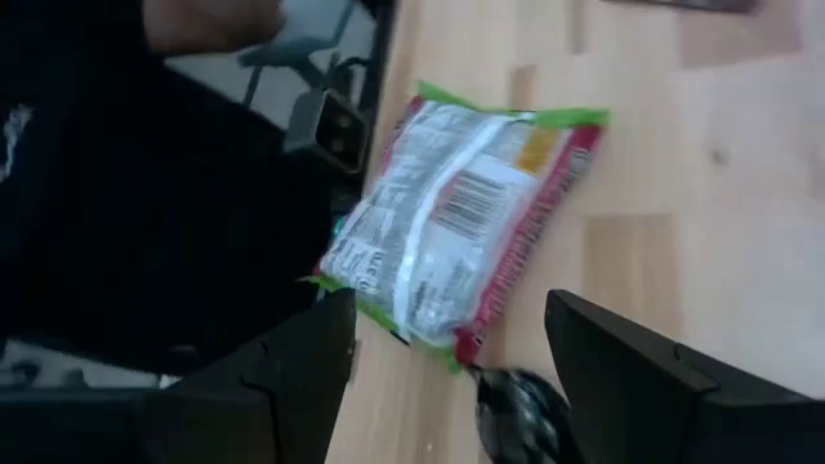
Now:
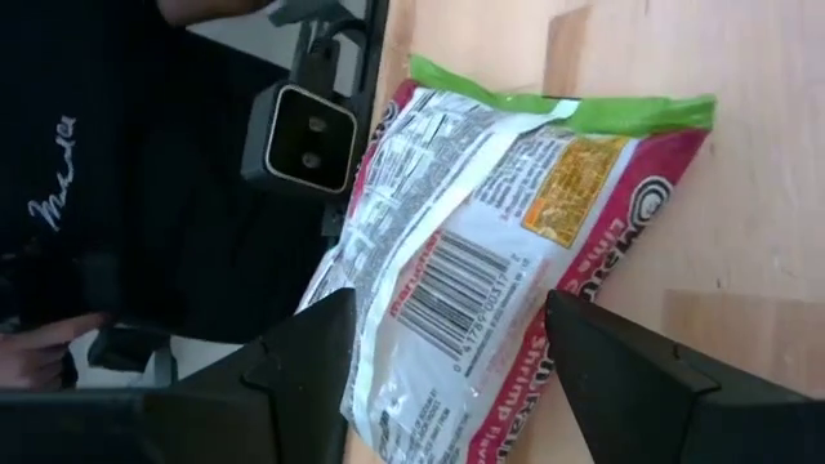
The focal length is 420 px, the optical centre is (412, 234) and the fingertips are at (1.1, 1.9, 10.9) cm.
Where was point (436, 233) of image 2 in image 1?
[458, 173]
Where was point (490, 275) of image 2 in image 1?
[494, 192]
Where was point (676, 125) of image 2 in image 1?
[589, 123]
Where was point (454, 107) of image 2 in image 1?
[457, 111]
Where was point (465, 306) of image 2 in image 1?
[479, 210]
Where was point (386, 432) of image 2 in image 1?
[422, 296]
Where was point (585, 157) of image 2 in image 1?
[544, 135]
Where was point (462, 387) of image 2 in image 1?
[478, 257]
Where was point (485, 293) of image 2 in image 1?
[491, 202]
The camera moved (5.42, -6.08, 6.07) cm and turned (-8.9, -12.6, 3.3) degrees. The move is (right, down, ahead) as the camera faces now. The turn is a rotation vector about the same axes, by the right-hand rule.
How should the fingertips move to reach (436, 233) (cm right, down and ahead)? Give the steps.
Same point in image 1: (458, 173)
Lens distortion: small
Corrected for the turn = (458, 173) rotated by (8.9, 12.6, -3.3) degrees = (553, 93)
Parallax in y = 93 - 233 = -140 px
Pixels from centre = 93 - 234 = -141 px
Depth = (focal length × move down - pixels from centre × move ahead) / parallax = (420 × (-6.08) - (-141) × 6.07) / (-140) = (-2553.6 - (-855.87)) / (-140) = -1697.73 / (-140) = 12.1 cm
Right of the camera = (x - centre x) × depth / focal length = (436 - 412) × 12.1 / 420 = 0.7 cm
Down from the camera = (y - centre y) × depth / focal length = (233 - 234) × 12.1 / 420 = 0.0 cm
Offset = (right, down, depth) - fingertips = (0.7, 0.0, 12.1) - (1.1, 1.9, 10.9) = (-0.4, -1.9, 1.2) cm
Between the fingers? no
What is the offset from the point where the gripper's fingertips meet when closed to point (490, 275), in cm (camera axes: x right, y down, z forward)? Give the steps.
Same point in image 1: (494, 192)
Lens distortion: small
Corrected for the turn = (494, 192) rotated by (8.9, 12.6, -3.3) degrees = (595, 111)
Parallax in y = 111 - 275 = -164 px
Pixels from centre = 111 - 234 = -123 px
Depth = (focal length × move down - pixels from centre × move ahead) / parallax = (420 × (-6.08) - (-123) × 6.07) / (-164) = (-2553.6 - (-746.61)) / (-164) = -1806.99 / (-164) = 11.0 cm
Right of the camera = (x - centre x) × depth / focal length = (490 - 412) × 11.0 / 420 = 2.0 cm
Down from the camera = (y - centre y) × depth / focal length = (275 - 234) × 11.0 / 420 = 1.1 cm
Offset = (right, down, depth) - fingertips = (2.0, 1.1, 11.0) - (1.1, 1.9, 10.9) = (0.9, -0.8, 0.1) cm
Between the fingers? yes
